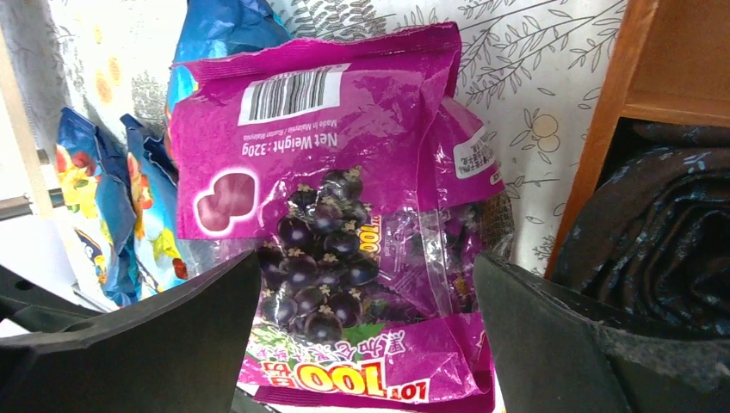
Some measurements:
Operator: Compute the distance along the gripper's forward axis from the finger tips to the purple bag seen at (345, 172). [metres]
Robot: To be level with the purple bag seen at (345, 172), the gripper must still advance 0.015 metres.
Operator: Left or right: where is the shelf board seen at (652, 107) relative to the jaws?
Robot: Relative to my fingers, the shelf board seen at (652, 107) is on my right.
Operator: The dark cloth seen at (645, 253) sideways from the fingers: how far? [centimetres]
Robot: Seen from the wrist camera, the dark cloth seen at (645, 253) is offset from the fingertips by 8.5 centimetres right.
